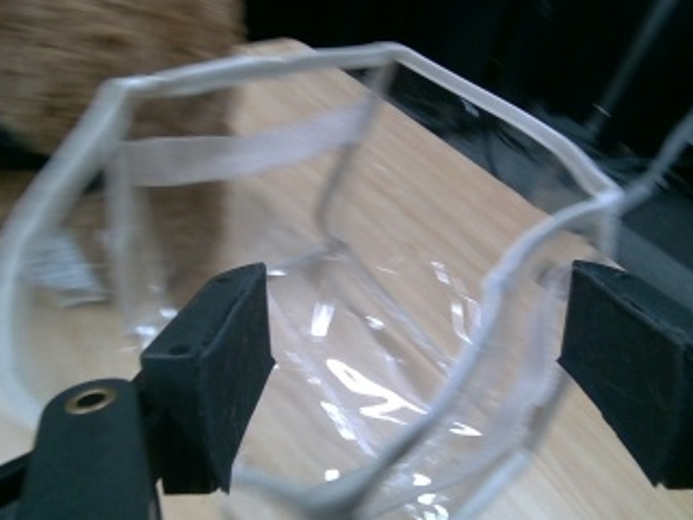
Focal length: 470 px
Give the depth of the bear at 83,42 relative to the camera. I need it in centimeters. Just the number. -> 28.0
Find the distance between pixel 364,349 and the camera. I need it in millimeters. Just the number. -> 376
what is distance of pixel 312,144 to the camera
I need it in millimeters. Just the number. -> 328
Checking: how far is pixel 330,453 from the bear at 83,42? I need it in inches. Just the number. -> 11.6
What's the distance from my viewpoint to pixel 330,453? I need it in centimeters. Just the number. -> 31.7
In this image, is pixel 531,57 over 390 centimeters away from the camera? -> no
